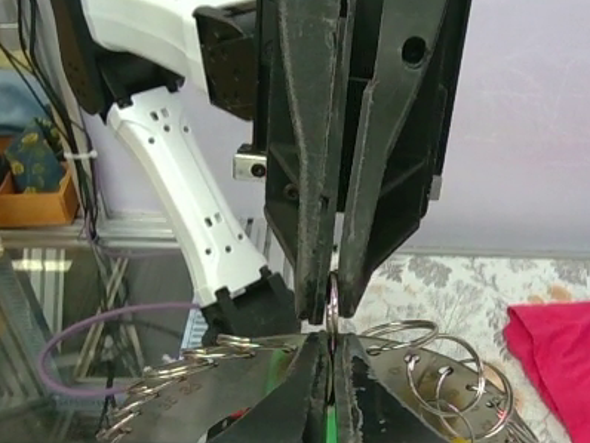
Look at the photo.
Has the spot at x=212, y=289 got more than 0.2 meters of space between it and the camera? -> Yep
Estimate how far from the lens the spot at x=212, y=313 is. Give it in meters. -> ~0.525 meters
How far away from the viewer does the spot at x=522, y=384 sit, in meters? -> ~0.621 meters
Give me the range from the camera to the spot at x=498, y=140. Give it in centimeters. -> ~77.8 centimeters
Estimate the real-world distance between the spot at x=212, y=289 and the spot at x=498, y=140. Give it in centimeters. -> ~46.8 centimeters
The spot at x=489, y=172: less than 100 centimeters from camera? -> Yep
